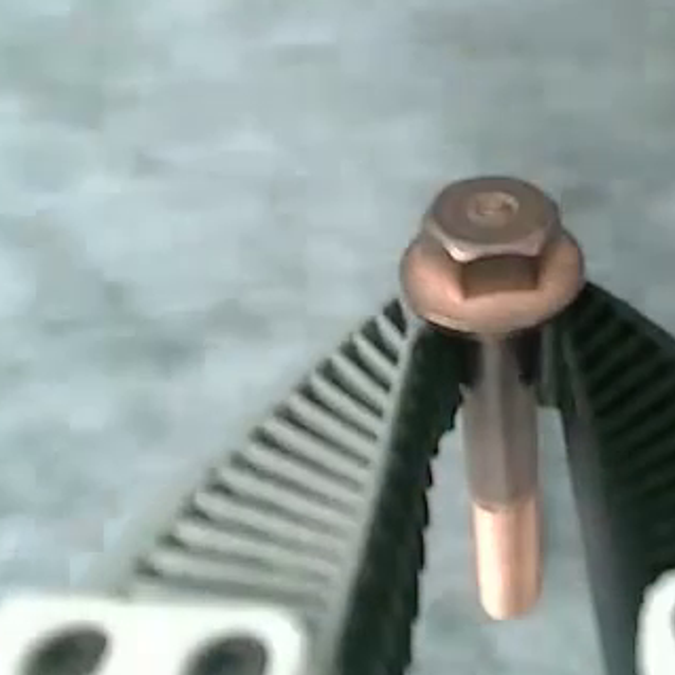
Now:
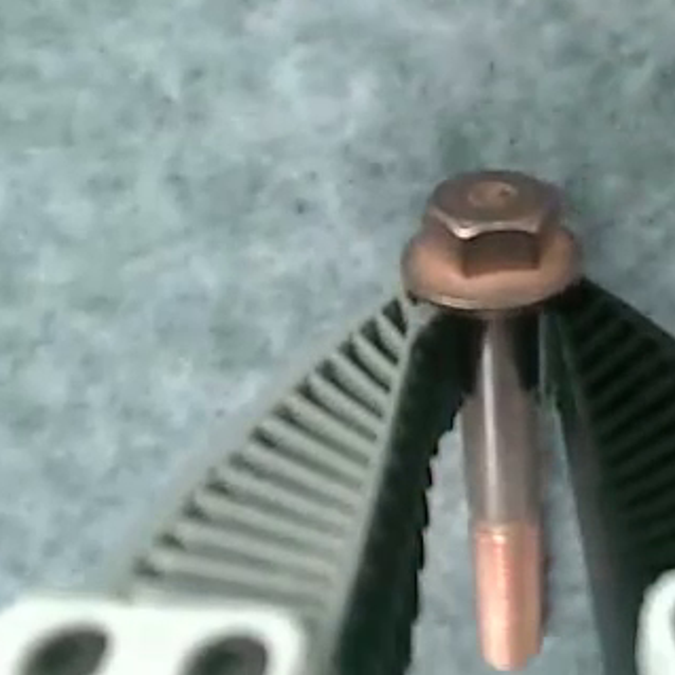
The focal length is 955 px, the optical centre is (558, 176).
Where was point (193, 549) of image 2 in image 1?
on the gripper
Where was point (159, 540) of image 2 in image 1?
on the gripper
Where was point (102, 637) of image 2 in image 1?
on the gripper
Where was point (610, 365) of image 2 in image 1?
on the gripper
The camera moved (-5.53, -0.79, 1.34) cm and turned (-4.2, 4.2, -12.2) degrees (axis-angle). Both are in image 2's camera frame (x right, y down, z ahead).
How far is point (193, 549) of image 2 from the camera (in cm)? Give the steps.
Match in image 1: it moves with the camera, so can't triangulate
Depth ~ 8.3 cm
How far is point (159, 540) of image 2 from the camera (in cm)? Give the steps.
Match in image 1: it moves with the camera, so can't triangulate
Depth ~ 8.4 cm
